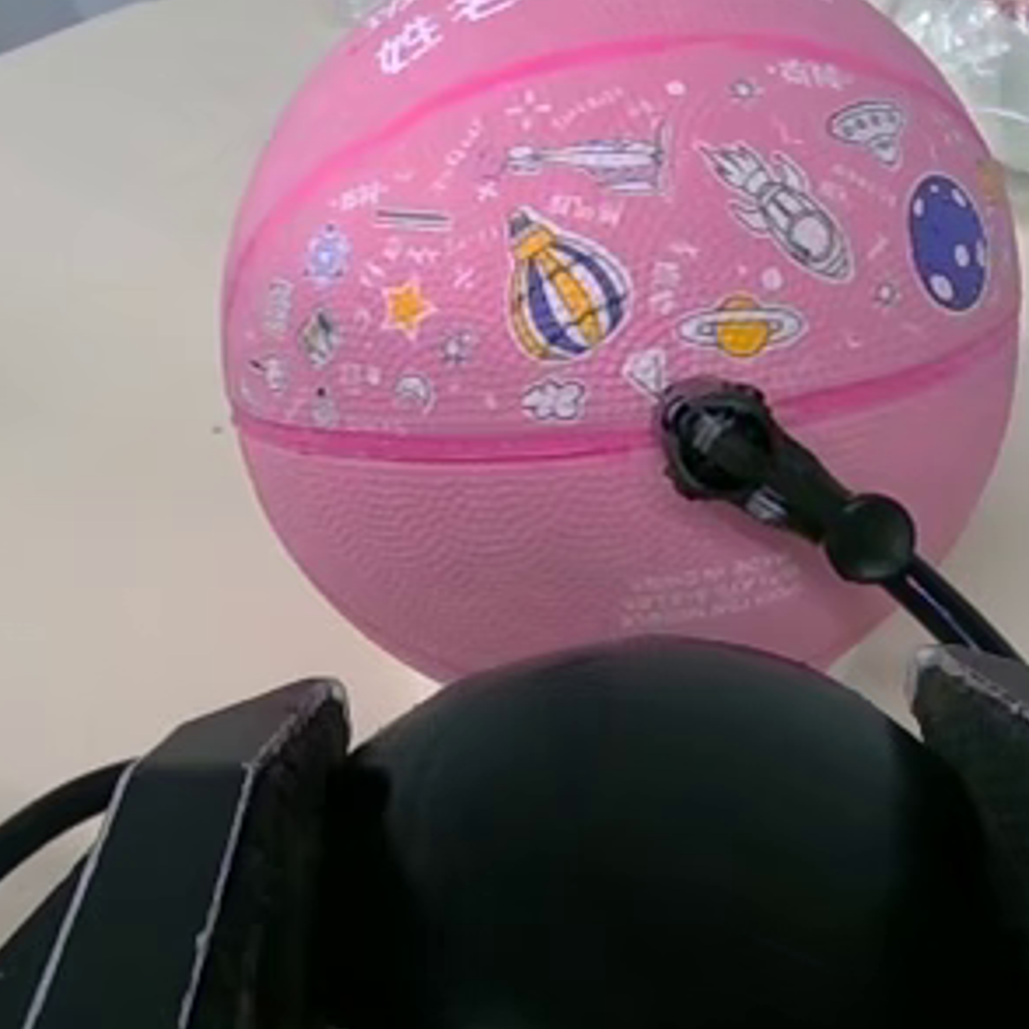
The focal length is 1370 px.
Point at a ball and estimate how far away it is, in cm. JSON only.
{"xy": [614, 162], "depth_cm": 24.9}
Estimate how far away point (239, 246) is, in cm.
29.4
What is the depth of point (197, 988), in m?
0.062
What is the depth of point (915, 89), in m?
0.276
